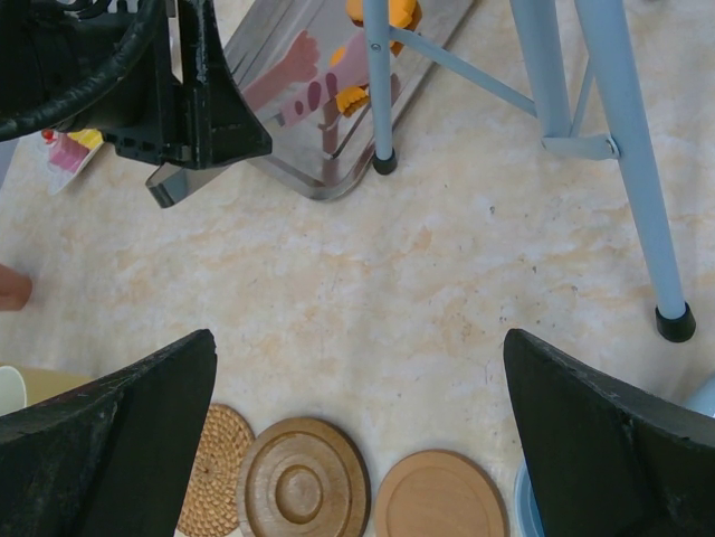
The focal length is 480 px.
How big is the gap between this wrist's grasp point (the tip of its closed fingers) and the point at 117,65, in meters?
0.188

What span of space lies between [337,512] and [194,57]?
313 millimetres

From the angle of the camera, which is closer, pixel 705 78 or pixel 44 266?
pixel 705 78

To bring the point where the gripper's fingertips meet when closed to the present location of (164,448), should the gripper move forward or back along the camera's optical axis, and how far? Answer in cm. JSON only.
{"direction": "back", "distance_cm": 3.9}

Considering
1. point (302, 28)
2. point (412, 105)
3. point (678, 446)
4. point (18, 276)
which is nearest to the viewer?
point (678, 446)

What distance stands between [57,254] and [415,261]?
1.565 ft

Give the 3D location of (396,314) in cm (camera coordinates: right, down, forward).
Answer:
(3.0, 3.6, 37.4)

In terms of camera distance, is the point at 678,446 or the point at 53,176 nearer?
the point at 678,446

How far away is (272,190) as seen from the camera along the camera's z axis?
0.470m

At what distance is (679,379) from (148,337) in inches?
18.00

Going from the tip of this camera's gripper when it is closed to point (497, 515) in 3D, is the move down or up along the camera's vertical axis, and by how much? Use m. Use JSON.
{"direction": "down", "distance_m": 0.133}

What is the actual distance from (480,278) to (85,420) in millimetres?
302

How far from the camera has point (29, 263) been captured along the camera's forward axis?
0.631 meters

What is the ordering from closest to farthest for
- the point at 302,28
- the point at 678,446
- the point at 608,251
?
the point at 678,446, the point at 608,251, the point at 302,28

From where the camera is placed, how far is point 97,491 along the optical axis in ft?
0.272

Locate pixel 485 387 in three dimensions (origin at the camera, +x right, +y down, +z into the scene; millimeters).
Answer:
(88, 82, 328)

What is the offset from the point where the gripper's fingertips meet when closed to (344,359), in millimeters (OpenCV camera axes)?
(-11, 51, 235)

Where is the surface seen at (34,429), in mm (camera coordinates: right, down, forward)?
(-50, 25, 75)

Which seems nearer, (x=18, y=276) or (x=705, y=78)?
(x=705, y=78)

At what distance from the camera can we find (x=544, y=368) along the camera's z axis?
0.115 m

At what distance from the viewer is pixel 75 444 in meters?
0.077

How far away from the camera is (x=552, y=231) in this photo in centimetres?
33.6

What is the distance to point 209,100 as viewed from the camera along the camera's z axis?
0.293m

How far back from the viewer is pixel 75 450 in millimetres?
77

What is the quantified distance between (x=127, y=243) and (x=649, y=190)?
20.38 inches

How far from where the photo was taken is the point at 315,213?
43.8cm

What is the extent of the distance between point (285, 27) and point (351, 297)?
321 mm
